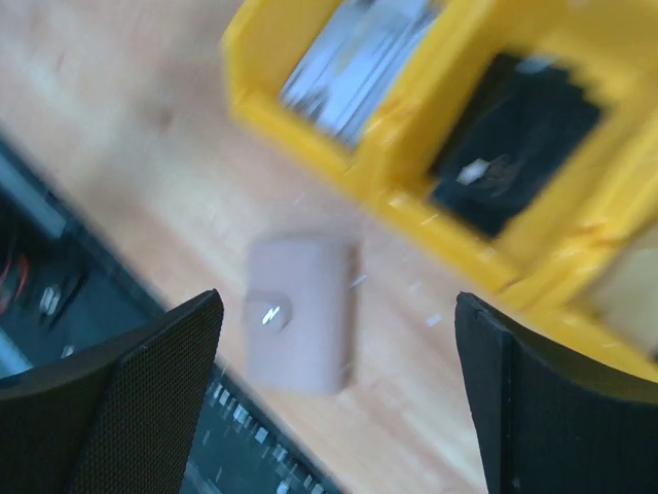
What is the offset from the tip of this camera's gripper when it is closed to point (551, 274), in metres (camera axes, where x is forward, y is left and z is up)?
(0.069, -0.110, 0.005)

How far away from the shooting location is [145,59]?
38.8cm

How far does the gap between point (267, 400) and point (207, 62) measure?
0.906 feet

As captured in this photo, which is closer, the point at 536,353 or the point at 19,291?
the point at 536,353

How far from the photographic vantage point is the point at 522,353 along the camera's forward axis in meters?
0.090

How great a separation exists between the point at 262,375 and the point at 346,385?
0.219 ft

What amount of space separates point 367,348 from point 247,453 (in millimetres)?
128

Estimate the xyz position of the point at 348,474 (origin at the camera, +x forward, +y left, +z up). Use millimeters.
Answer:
(319, -14, -165)

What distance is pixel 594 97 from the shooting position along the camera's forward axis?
0.271m

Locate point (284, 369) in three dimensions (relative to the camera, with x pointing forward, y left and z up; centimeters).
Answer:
(33.7, 3.3, -9.3)

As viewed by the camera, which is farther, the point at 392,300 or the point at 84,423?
the point at 392,300

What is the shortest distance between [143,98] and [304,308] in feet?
0.754

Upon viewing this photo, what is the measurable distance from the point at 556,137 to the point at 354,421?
0.238m

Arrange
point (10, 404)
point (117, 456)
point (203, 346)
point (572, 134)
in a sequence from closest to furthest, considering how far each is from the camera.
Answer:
point (10, 404) < point (117, 456) < point (203, 346) < point (572, 134)

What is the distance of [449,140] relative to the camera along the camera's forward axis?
0.294m

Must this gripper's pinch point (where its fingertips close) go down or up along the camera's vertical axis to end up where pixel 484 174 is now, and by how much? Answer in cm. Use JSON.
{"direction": "up", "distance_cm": 6.6}

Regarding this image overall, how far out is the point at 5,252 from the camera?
1.331 feet

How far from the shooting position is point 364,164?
0.260m

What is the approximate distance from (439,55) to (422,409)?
0.227m

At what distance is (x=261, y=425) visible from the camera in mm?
343

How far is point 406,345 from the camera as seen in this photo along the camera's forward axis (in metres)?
0.309

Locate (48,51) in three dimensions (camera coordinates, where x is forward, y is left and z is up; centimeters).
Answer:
(42.3, 25.9, 18.1)

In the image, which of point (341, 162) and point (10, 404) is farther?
point (341, 162)

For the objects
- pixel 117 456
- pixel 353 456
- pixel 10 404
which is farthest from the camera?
pixel 353 456

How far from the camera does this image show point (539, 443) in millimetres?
80

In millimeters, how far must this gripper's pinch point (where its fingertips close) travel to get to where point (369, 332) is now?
176

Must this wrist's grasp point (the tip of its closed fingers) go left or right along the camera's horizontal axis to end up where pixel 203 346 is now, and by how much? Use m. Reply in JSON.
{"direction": "left", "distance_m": 0.040}
